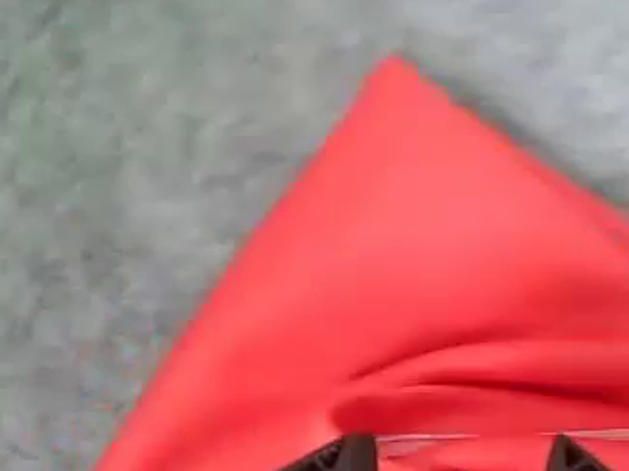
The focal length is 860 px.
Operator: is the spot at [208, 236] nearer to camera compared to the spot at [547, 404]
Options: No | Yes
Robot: No
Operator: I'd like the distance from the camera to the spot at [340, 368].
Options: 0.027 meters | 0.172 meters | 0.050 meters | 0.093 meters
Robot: 0.172 meters
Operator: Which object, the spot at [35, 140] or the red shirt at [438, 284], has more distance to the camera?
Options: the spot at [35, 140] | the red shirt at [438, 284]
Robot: the spot at [35, 140]
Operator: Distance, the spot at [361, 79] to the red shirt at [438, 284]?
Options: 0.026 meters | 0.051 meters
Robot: 0.051 meters
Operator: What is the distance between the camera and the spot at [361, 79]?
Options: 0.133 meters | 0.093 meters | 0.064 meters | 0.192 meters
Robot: 0.192 meters
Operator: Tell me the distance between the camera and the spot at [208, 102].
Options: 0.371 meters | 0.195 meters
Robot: 0.195 meters
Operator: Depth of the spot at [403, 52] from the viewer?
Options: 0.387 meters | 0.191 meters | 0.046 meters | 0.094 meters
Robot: 0.191 meters
